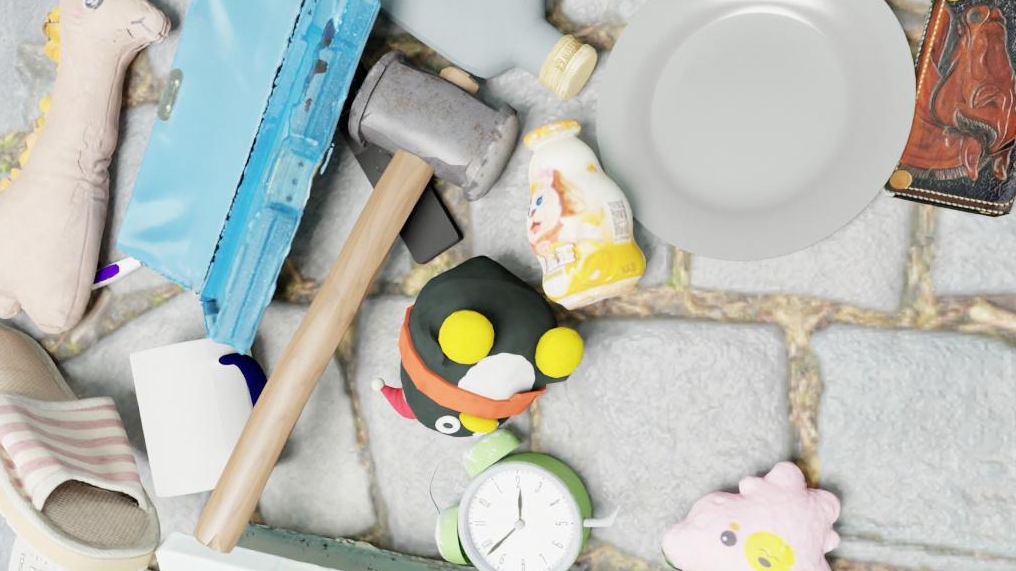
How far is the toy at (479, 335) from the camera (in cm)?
56.3
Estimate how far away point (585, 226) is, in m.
0.520
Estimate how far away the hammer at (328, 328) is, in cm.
56.4
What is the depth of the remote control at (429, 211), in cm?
61.1
